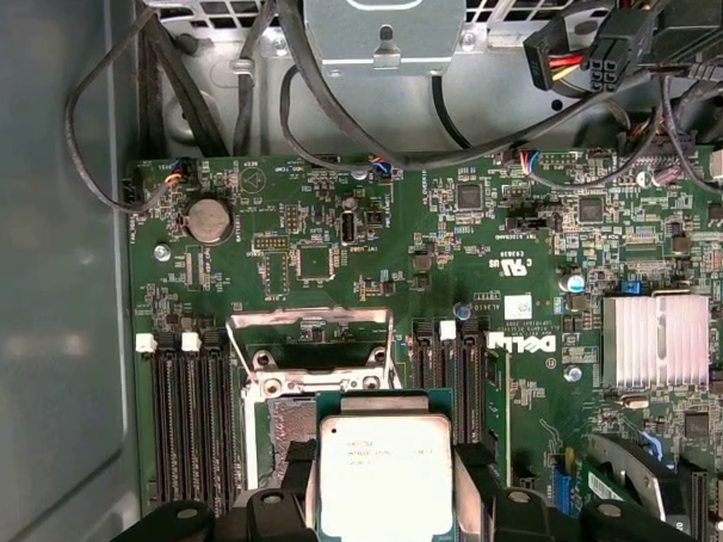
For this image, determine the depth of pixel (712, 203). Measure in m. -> 0.226 m
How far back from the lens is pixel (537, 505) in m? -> 0.103 m
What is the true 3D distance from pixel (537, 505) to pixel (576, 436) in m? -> 0.144 m
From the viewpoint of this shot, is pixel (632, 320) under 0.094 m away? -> nope
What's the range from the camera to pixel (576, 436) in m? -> 0.229 m
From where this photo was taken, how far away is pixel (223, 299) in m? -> 0.224 m
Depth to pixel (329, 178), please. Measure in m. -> 0.223 m
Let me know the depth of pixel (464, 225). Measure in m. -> 0.225 m
